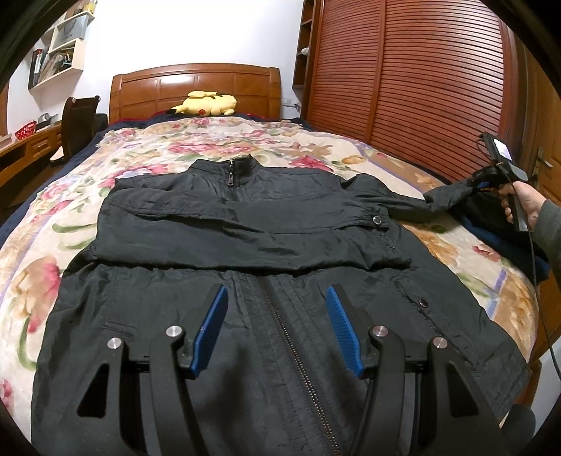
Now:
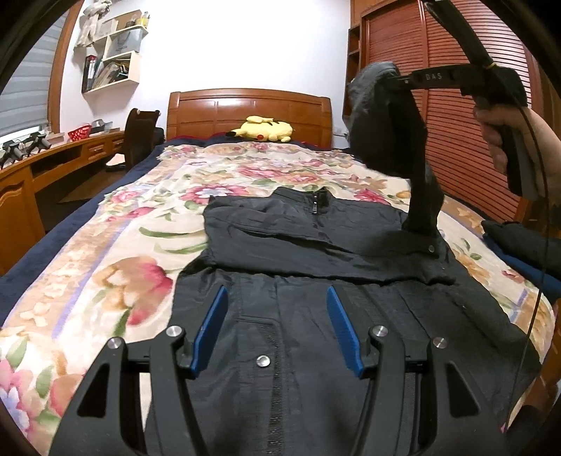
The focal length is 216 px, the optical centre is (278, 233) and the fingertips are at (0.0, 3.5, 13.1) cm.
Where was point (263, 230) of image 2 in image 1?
[154, 212]
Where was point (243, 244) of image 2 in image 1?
[131, 231]
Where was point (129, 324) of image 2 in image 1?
[29, 332]
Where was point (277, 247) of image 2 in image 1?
[166, 231]
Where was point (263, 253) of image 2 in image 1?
[149, 240]
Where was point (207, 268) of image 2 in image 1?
[88, 265]
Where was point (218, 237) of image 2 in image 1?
[105, 226]
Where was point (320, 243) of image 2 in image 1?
[217, 223]
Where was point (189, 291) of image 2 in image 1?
[66, 293]
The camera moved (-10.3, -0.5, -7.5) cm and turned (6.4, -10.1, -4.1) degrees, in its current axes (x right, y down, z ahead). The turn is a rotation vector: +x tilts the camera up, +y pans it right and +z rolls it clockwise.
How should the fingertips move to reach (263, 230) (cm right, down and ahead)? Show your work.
In image 1: (154, 212)
Lens distortion: too large to triangulate
Estimated depth ≈ 39.2 cm
Right of the camera ≈ -2.8 cm
Down from the camera ≈ -0.4 cm
From the fingertips = (right, down, depth) − fingertips = (-2.8, -0.4, 39.2) − (0.0, 3.5, 13.1) = (-2.8, -3.9, 26.1) cm
Between the fingers? no
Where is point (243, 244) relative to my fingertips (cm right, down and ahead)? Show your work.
In image 1: (131, 231)
Lens distortion: too large to triangulate
Estimated depth ≈ 36.1 cm
Right of the camera = (x − centre x) × depth / focal length = (243 − 278) × 36.1 / 216 = -5.8 cm
Down from the camera = (y − centre y) × depth / focal length = (244 − 233) × 36.1 / 216 = 1.8 cm
From the fingertips = (right, down, depth) − fingertips = (-5.8, 1.8, 36.1) − (0.0, 3.5, 13.1) = (-5.8, -1.7, 23.0) cm
Between the fingers? no
